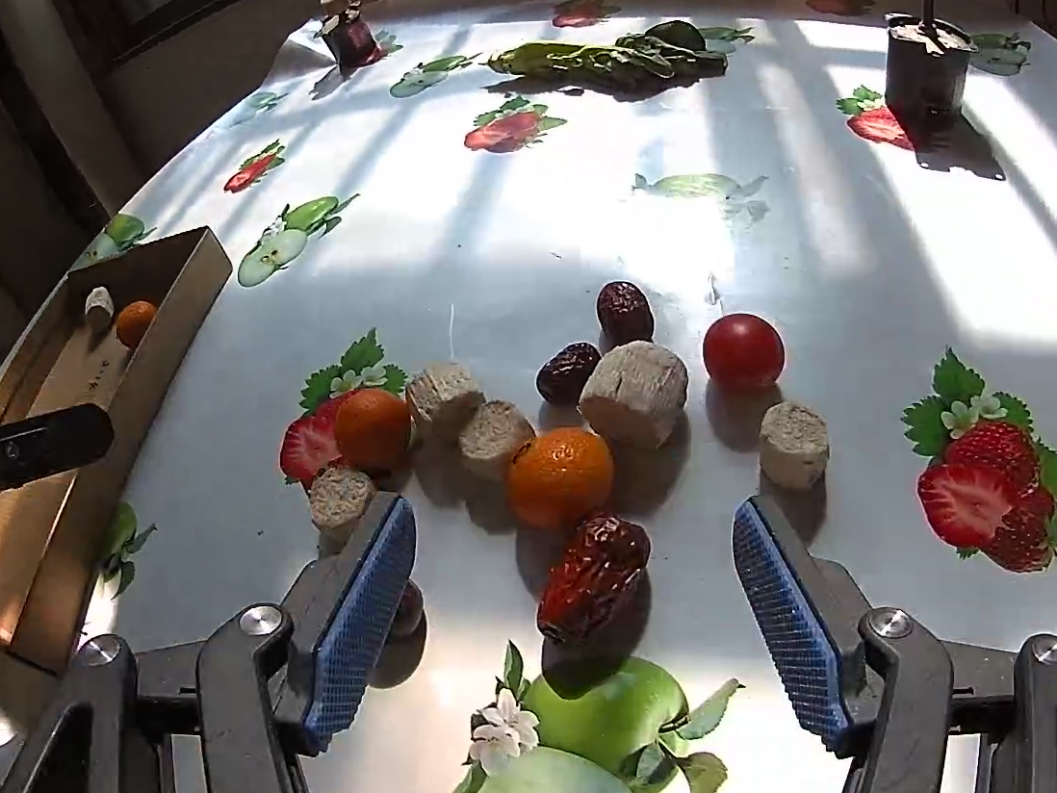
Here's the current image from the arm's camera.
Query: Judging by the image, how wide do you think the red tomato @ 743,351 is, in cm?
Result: The red tomato @ 743,351: about 3.0 centimeters.
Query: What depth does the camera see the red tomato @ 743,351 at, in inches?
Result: 8.0 inches or so.
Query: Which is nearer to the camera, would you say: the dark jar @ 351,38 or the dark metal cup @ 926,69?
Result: The dark metal cup is closest.
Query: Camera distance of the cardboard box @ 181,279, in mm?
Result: Its depth is about 309 millimeters.
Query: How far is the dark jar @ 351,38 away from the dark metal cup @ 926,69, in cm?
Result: They're about 61.8 centimeters apart.
